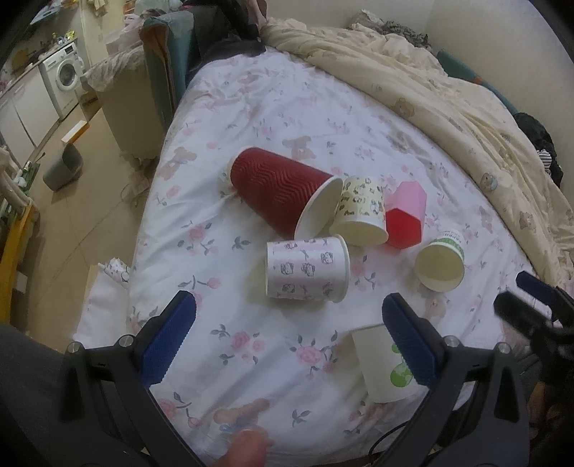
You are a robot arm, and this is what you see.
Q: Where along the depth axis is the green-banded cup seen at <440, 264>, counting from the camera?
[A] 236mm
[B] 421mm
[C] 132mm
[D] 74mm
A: [A]
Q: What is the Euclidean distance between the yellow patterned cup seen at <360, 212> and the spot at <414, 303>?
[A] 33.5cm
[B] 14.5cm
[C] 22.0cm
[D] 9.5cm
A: [B]
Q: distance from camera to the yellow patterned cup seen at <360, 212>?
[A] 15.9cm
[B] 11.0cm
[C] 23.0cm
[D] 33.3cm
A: [C]
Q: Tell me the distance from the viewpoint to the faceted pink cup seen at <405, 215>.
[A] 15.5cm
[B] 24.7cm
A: [B]
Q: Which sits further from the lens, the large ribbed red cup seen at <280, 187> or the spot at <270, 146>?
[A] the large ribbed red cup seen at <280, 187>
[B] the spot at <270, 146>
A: [B]
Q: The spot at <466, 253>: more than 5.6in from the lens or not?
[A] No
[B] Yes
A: [B]
